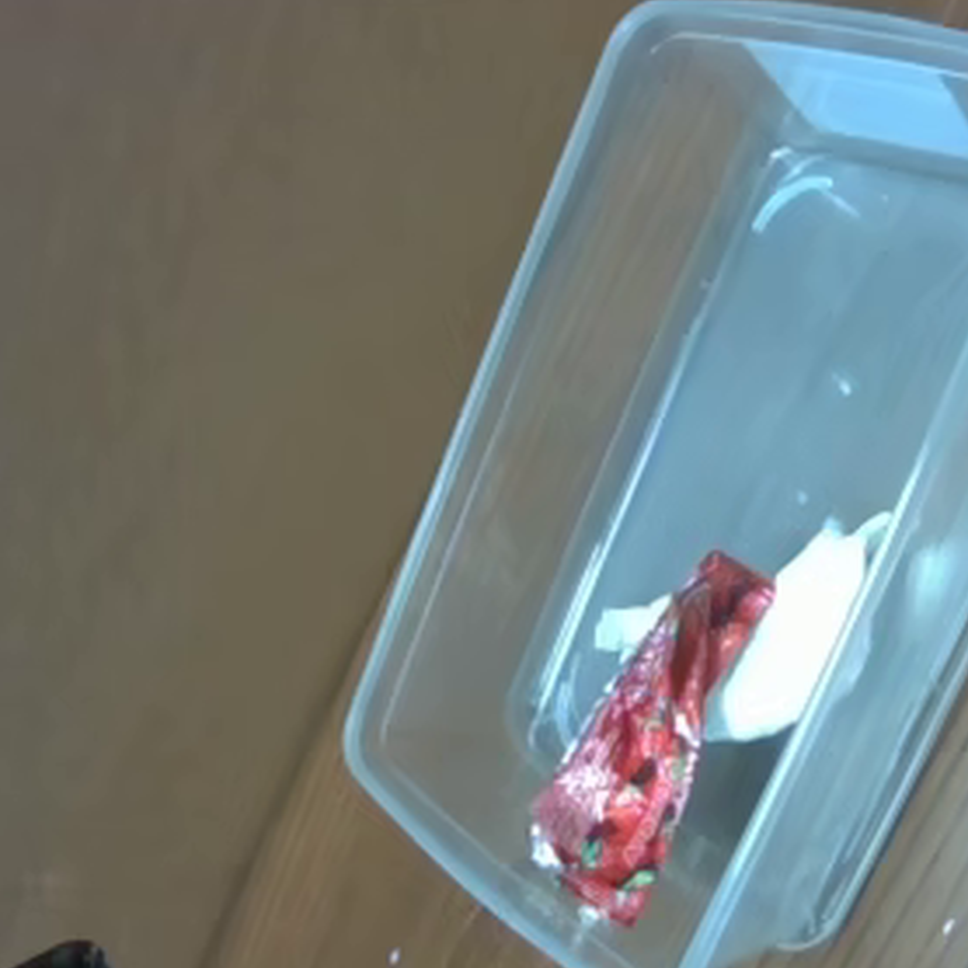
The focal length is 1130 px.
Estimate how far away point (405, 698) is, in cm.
45.6
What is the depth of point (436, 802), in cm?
43.8
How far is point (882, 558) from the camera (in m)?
0.331
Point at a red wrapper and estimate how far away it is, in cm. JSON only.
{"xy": [607, 809], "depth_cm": 40.9}
